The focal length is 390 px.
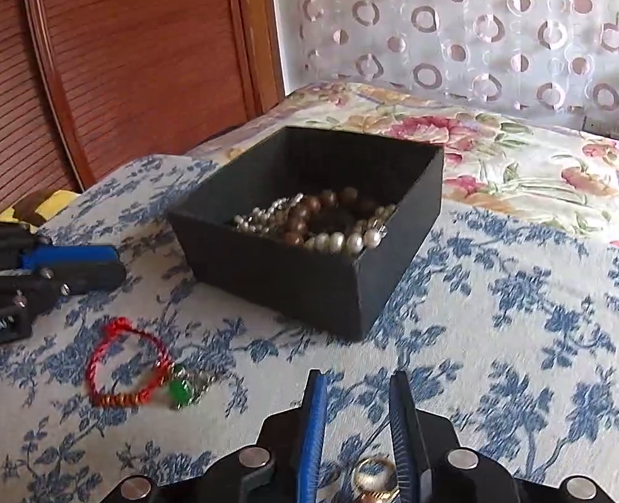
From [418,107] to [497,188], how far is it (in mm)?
564

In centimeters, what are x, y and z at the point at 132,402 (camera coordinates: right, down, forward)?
(-9.8, 7.9, 18.4)

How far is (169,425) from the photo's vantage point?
0.565 ft

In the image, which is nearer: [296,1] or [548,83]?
[548,83]

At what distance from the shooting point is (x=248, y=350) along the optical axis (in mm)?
203

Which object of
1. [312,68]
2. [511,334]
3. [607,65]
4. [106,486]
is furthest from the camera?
[312,68]

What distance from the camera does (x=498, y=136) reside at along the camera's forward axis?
40.13 inches

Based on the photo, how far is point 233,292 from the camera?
234 millimetres

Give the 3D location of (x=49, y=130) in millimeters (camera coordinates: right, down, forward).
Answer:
(-646, -309, 768)

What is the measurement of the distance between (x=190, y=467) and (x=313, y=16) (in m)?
2.310

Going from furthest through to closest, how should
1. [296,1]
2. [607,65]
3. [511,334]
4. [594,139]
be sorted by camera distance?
[296,1] > [607,65] > [594,139] > [511,334]

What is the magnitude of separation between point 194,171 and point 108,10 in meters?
0.783

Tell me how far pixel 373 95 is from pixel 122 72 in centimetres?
85.9

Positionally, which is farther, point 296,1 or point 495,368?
point 296,1

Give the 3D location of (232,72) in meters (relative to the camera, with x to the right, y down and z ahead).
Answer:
(-0.281, -0.623, 1.242)

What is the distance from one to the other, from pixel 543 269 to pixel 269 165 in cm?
20.5

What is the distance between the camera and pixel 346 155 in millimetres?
274

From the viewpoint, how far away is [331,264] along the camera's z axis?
0.167 metres

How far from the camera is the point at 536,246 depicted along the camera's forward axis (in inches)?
9.09

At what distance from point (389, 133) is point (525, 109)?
42.94 inches

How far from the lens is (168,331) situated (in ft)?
0.733

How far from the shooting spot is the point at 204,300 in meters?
0.239

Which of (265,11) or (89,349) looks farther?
(265,11)
